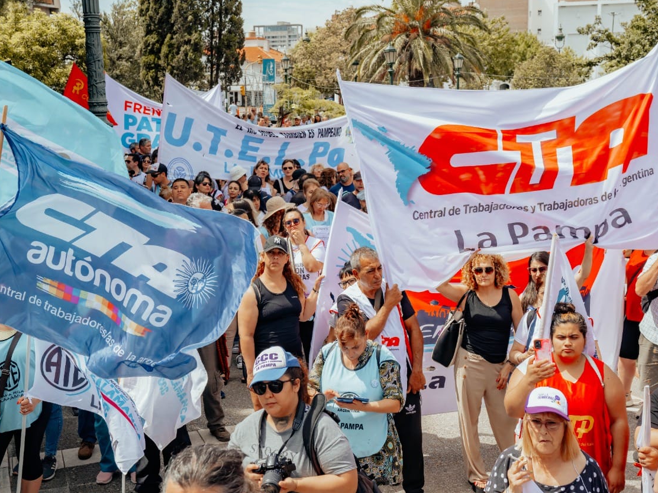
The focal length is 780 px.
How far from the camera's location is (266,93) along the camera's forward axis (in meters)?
62.2

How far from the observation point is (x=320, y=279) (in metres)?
6.04

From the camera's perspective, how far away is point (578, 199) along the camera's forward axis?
4.71 m

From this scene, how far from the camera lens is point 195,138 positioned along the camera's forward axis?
10030 millimetres

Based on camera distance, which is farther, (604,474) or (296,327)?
(296,327)

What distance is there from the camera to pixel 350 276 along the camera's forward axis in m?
5.69

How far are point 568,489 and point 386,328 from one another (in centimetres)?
224

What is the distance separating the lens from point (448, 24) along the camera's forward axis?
126 feet

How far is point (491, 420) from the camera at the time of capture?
222 inches

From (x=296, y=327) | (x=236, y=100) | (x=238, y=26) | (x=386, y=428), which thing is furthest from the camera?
(x=236, y=100)

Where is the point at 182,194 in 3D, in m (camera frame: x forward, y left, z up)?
(9.06, 1.68, 0.60)

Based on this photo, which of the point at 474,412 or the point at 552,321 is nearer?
the point at 552,321

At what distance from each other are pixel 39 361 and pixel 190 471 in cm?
273

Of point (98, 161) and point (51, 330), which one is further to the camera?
point (98, 161)

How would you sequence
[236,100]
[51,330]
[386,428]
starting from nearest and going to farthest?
[51,330] → [386,428] → [236,100]

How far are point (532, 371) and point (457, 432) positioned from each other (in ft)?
9.43

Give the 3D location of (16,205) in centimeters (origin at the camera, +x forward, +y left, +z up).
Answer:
(387, 151, 20)

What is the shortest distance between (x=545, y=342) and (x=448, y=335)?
1.58m

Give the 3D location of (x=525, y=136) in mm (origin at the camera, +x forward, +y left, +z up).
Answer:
(4865, -1241, 698)

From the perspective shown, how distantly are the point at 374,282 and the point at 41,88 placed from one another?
8.38 feet

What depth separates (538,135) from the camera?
486 cm

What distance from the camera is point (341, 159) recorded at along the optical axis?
1188cm

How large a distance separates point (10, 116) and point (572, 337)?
3726mm
